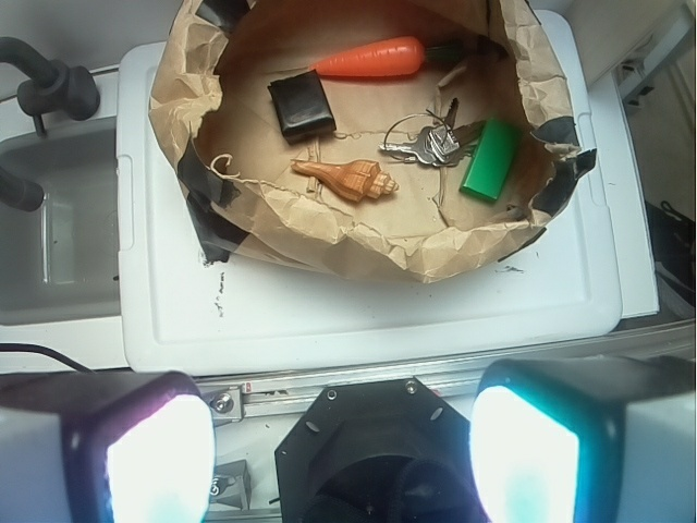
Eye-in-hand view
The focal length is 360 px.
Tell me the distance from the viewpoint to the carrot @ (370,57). Around 285 mm.
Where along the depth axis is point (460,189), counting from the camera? Around 290 mm.
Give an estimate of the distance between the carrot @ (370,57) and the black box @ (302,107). Around 72 mm.
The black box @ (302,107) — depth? Around 278 mm.
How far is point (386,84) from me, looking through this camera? Around 303 mm.
